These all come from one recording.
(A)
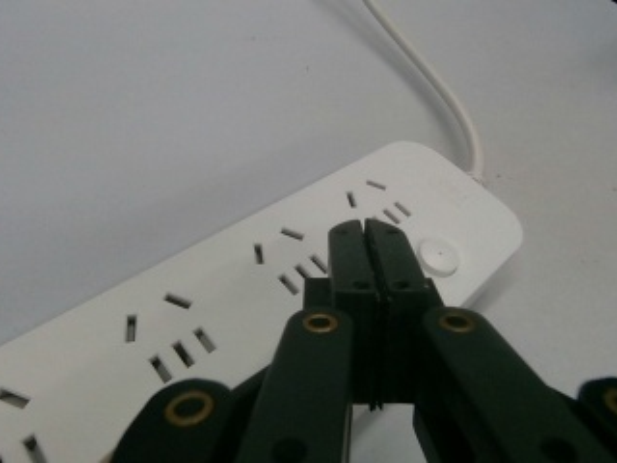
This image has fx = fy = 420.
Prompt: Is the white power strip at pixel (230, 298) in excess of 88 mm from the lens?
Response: yes

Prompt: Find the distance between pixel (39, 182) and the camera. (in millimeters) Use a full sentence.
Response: The photo places pixel (39, 182) at a depth of 174 mm.

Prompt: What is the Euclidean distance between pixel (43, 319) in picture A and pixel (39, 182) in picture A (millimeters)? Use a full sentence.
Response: Measured point to point, pixel (43, 319) in picture A and pixel (39, 182) in picture A are 65 mm apart.

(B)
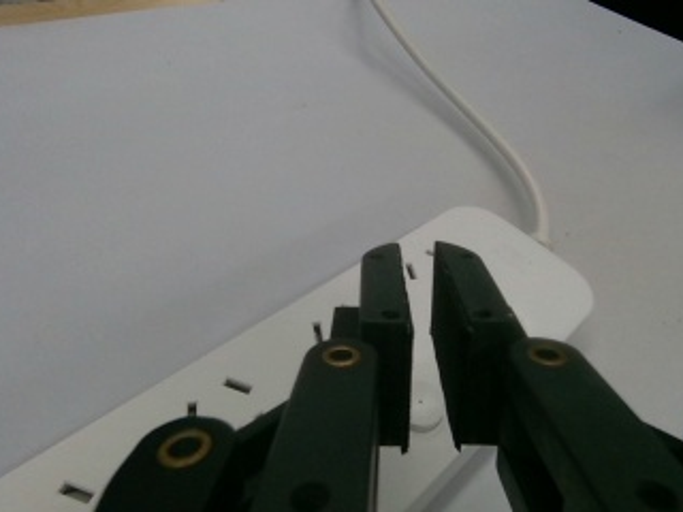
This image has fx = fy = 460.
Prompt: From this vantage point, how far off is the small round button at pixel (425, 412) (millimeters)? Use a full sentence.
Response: From the viewpoint of this photo, the small round button at pixel (425, 412) is 125 mm away.

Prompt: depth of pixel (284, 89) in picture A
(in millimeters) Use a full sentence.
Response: The distance from the camera to pixel (284, 89) in picture A is 242 mm.

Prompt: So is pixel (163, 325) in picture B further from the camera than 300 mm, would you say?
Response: no

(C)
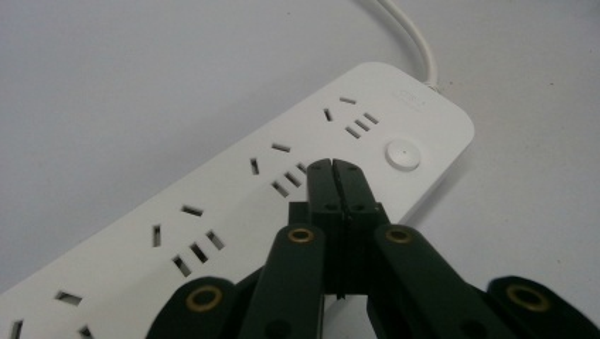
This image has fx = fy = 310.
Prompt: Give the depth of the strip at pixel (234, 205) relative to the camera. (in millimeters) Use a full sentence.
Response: The distance between the lens and the strip at pixel (234, 205) is 109 mm.

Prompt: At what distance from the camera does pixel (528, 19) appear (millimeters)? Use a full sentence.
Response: Along the camera's viewing axis, pixel (528, 19) is 257 mm out.

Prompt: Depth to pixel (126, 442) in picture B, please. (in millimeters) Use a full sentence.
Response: The range from the camera to pixel (126, 442) in picture B is 117 mm.

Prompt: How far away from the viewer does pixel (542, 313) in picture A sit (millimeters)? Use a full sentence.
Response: The distance from the camera to pixel (542, 313) in picture A is 172 mm.

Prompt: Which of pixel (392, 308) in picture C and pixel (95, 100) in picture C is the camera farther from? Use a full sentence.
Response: Ranking pixel (392, 308) in picture C and pixel (95, 100) in picture C by depth, the farther comes out as pixel (95, 100) in picture C.

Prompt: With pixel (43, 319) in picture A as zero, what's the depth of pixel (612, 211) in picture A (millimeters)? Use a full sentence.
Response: The range offset of pixel (612, 211) in picture A beyond pixel (43, 319) in picture A is 82 mm.

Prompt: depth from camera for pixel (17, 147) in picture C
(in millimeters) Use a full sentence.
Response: The distance between the lens and pixel (17, 147) in picture C is 152 mm.

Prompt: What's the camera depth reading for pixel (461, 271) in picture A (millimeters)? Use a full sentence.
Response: The camera is separated from pixel (461, 271) in picture A by 140 mm.

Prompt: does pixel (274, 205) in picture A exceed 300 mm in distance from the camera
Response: no

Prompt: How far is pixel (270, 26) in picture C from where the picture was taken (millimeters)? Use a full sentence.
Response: In camera coordinates, pixel (270, 26) in picture C has a depth of 225 mm.

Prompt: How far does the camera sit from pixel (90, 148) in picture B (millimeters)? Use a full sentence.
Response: Relative to the camera, pixel (90, 148) in picture B sits at a depth of 246 mm.

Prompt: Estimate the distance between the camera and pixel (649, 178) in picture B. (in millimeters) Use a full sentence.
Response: Pixel (649, 178) in picture B sits 273 mm from the camera.

